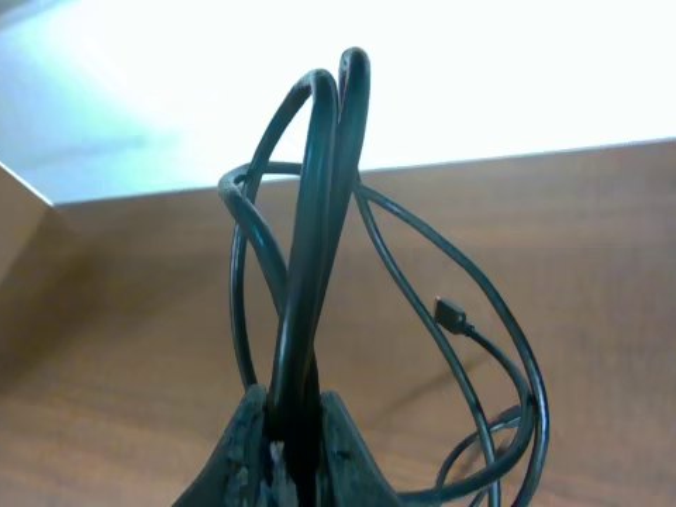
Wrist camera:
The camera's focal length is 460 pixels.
Query: Tell me the distance between the camera and the surface at (58,458). (Unit: m) Return JSON.
Result: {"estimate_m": 0.60}
Query: Report the depth value at the surface at (13,420). (Unit: m) Return JSON.
Result: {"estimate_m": 0.67}
Query: Any idea how far the surface at (89,314) is from the surface at (369,295) in m? Return JSON.
Result: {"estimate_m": 0.50}
Query: The surface at (58,458) from the surface at (554,62), distance in m? Return JSON.
Result: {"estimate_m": 0.80}
